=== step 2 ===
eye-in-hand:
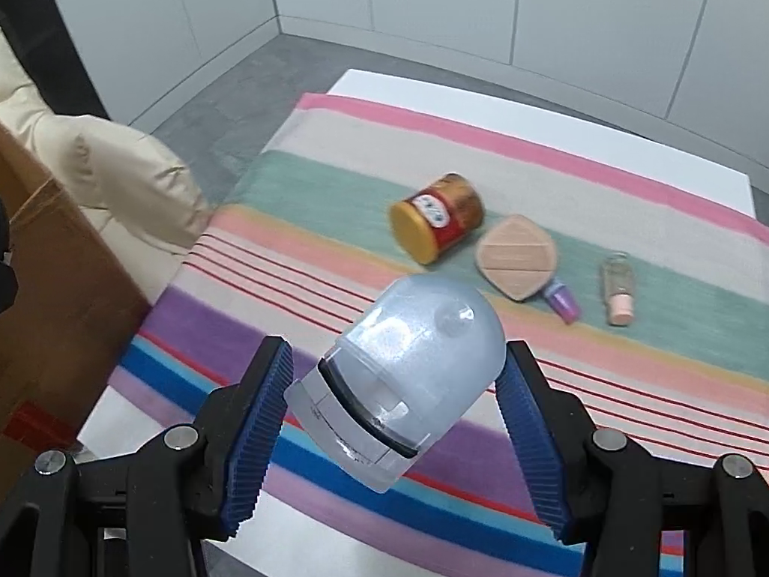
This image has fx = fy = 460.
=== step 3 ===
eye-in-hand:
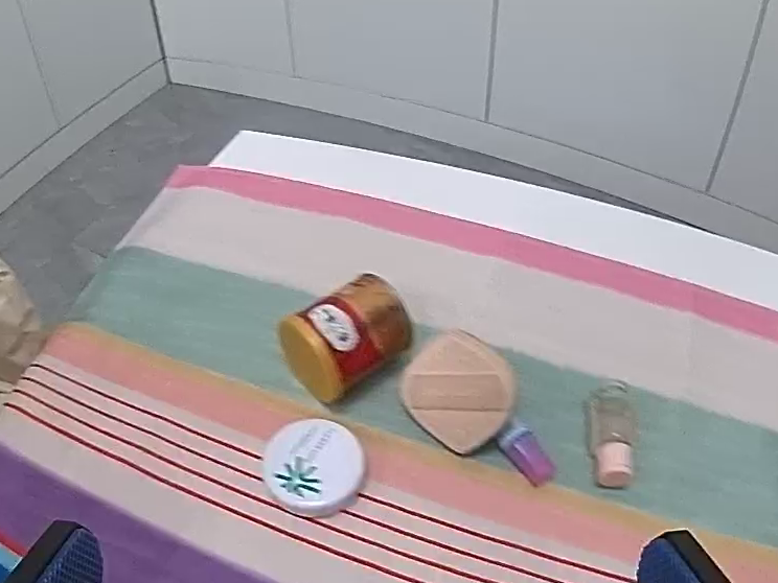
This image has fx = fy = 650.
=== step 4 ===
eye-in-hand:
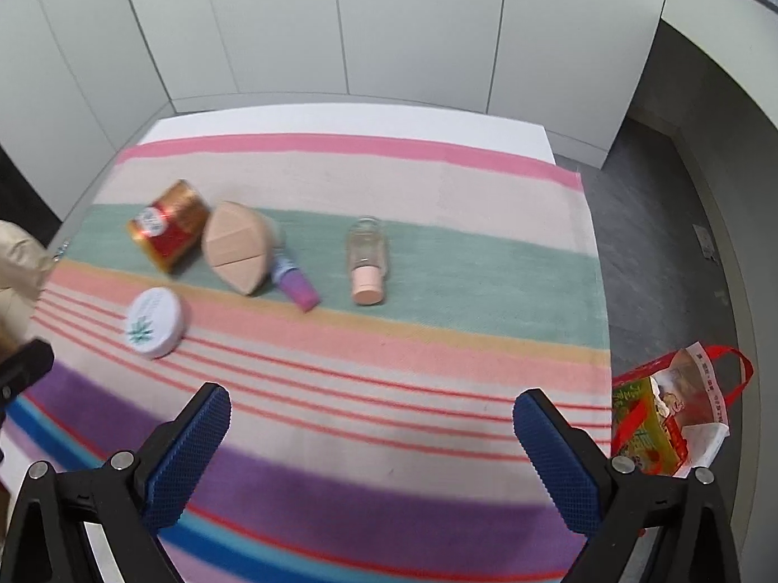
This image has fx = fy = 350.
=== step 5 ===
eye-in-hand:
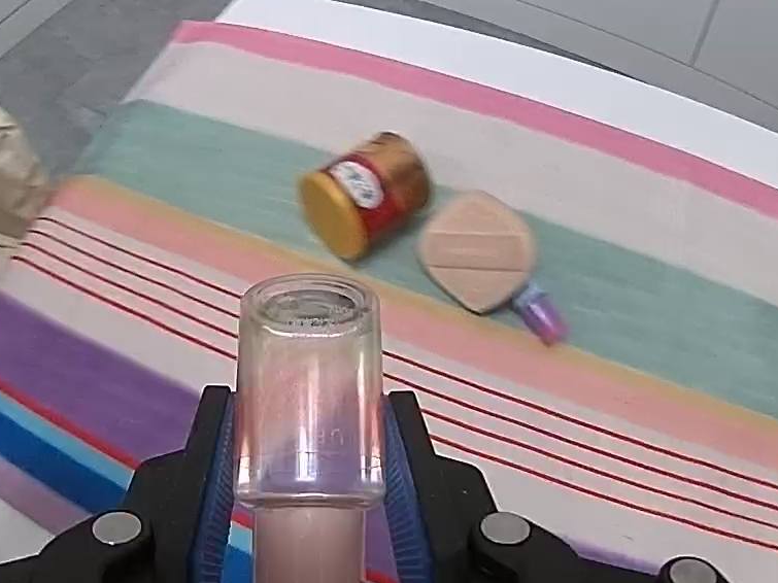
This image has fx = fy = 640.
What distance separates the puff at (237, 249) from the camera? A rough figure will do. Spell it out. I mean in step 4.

twenty-three centimetres

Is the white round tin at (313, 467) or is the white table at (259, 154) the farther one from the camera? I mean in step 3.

the white table

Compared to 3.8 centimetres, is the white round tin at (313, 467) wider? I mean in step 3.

yes

